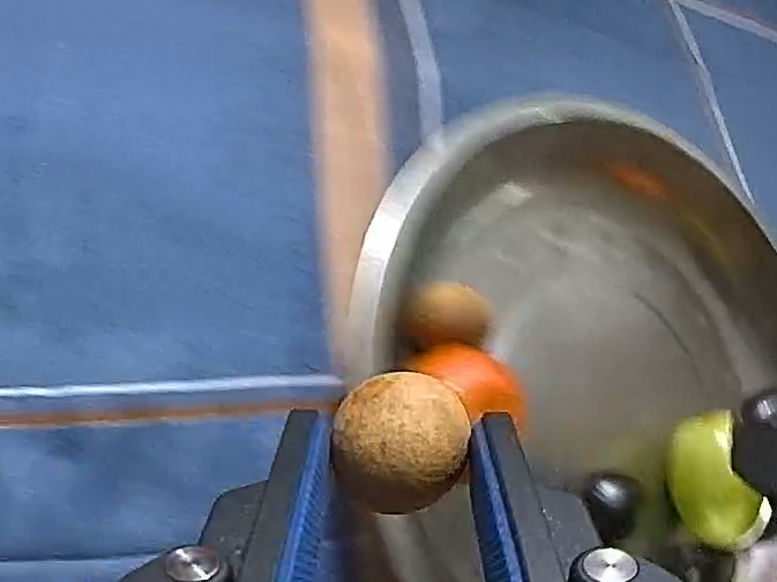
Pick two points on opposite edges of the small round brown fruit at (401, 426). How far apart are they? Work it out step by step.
True size ≈ 2.6 cm
Edge pixels: (401, 372), (401, 513)
Size in pixels = 513 - 372 = 141 px
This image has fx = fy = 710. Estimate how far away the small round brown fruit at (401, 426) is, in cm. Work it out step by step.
Depth = focal length · true size / size in pixels = 710 · 2.6 / 141 = 13.1 cm
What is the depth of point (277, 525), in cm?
8.8
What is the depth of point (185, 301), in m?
0.195
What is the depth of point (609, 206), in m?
0.283
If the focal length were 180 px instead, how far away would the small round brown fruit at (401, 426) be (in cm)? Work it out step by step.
Depth = focal length · true size / size in pixels = 180 · 2.6 / 141 = 3.3 cm
